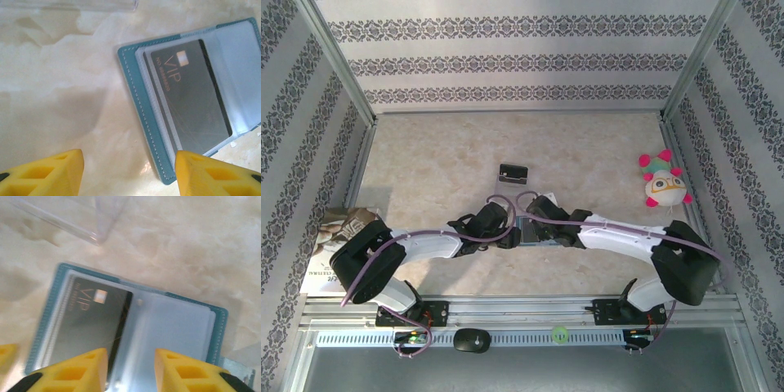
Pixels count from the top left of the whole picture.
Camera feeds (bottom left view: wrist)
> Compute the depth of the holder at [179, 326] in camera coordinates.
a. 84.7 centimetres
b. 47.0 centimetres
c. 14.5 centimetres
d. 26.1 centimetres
c.
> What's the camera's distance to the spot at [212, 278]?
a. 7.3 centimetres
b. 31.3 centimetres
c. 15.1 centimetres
c.
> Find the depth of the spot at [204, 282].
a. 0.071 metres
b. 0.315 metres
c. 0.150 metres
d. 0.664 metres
c.
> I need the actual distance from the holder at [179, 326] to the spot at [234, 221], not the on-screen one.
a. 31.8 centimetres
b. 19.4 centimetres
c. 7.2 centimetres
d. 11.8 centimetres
d.
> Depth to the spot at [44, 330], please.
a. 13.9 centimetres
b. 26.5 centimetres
a.
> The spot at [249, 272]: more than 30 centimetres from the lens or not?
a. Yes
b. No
b.
